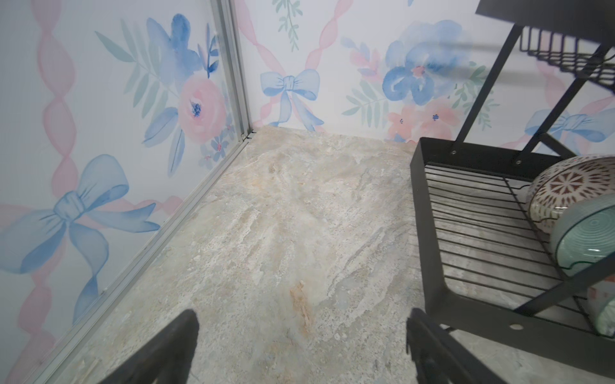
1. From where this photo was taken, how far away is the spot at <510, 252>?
0.291 m
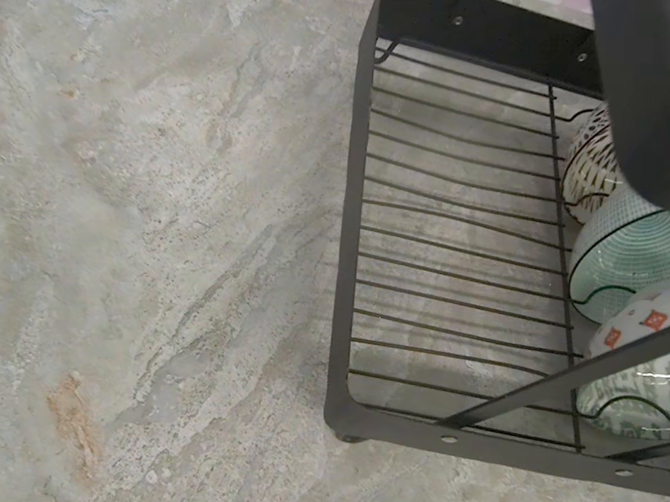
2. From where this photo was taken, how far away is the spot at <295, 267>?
0.349 m
